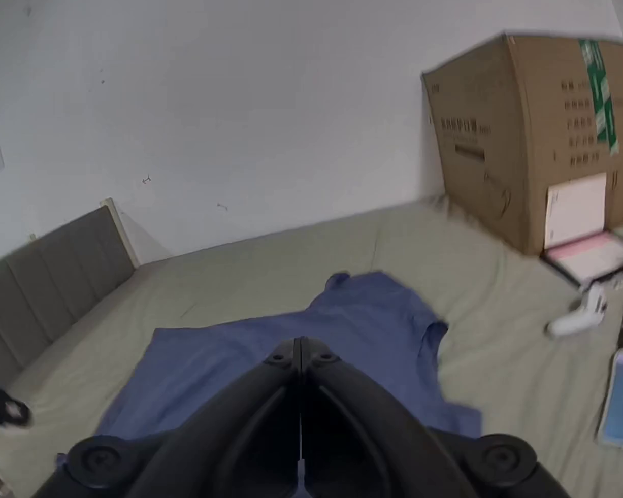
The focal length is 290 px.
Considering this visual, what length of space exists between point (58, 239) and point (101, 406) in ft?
2.61

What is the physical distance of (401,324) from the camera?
498 millimetres

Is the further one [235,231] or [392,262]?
[235,231]

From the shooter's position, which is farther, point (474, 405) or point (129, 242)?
point (129, 242)

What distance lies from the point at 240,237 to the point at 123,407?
89.2cm

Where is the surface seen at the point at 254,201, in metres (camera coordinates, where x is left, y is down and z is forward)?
(0.239, -0.198, 1.170)

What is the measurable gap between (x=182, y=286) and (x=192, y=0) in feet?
3.83

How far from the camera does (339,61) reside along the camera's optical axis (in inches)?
36.33

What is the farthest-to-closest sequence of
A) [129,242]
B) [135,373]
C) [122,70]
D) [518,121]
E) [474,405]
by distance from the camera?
1. [129,242]
2. [122,70]
3. [135,373]
4. [518,121]
5. [474,405]

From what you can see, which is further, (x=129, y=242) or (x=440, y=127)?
(x=129, y=242)

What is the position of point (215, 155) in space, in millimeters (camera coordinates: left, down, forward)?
(398, -384, 1099)

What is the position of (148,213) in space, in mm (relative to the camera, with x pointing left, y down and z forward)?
(780, -159, 1226)

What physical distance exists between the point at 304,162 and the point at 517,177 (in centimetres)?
77.1

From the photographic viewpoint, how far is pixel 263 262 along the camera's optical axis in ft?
3.10

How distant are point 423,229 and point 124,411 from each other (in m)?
0.90

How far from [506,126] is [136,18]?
147.7 cm

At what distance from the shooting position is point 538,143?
445 mm

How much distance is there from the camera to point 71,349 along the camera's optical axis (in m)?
0.67

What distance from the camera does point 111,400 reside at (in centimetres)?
45.9

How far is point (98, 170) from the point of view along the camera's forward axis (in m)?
1.15

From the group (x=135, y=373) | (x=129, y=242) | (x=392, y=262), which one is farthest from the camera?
(x=129, y=242)

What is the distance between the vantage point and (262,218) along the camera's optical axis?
119.7cm

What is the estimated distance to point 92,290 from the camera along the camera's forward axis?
0.99 meters
